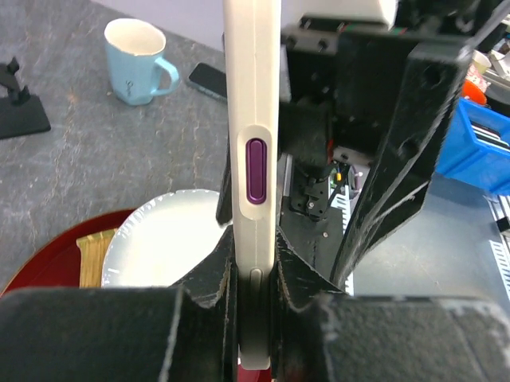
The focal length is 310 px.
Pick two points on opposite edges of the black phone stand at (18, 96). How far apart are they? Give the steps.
Physical size ≈ 9.7 cm
Edges: (12, 58), (25, 134)
Size in the image = √((25 - 12)² + (134 - 58)²) = 77 px
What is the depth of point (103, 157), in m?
0.453
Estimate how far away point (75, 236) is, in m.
0.367
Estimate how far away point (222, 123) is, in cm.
57.0
